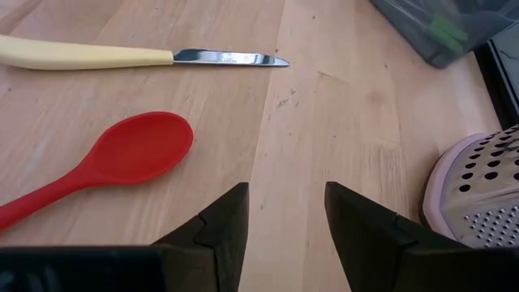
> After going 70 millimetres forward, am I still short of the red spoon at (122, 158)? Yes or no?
No.
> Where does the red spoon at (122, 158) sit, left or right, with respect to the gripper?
Looks like left.
